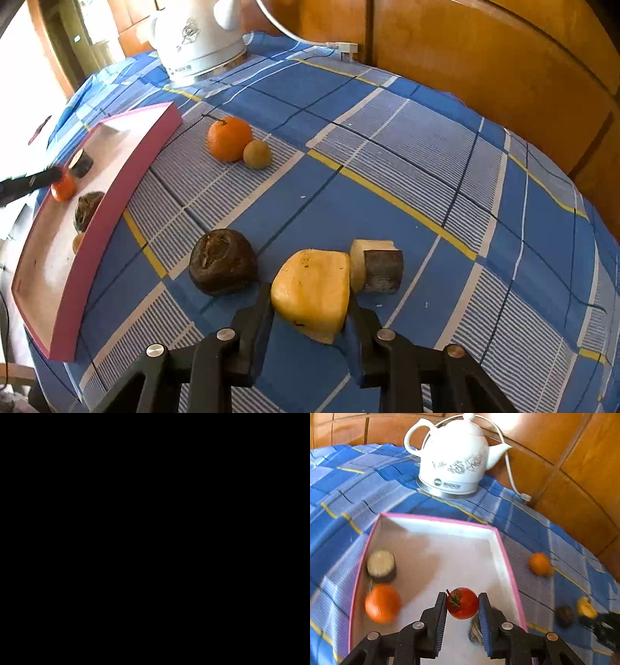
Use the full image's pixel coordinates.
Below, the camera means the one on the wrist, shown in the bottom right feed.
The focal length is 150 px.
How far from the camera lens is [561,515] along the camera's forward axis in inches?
17.66

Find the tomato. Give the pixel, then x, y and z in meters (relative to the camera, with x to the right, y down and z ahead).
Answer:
(462, 603), at (-0.002, 0.048, 0.105)

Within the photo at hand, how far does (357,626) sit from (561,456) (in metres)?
0.575

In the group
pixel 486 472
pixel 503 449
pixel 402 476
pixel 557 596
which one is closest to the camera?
pixel 557 596

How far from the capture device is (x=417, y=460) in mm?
413

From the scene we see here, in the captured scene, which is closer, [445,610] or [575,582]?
[445,610]

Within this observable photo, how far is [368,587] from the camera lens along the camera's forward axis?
0.145 m

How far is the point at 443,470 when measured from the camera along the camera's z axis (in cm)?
27.7

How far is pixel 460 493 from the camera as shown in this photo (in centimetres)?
32.6

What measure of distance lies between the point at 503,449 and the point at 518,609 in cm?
31.7

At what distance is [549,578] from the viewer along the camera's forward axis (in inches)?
10.51

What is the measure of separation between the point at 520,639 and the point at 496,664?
4.78 inches

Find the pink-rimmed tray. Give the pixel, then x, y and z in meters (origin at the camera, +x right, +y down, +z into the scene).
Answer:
[438, 523], at (-0.040, -0.023, 0.227)

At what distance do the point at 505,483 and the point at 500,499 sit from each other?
10.2 centimetres

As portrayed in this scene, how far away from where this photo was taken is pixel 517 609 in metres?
0.163

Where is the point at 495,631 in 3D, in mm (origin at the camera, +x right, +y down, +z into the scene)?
(17, 50, 69)

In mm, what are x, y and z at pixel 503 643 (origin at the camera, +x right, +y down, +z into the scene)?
(21, 53, 62)

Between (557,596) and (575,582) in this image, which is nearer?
(557,596)

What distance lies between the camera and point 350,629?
8.9 cm
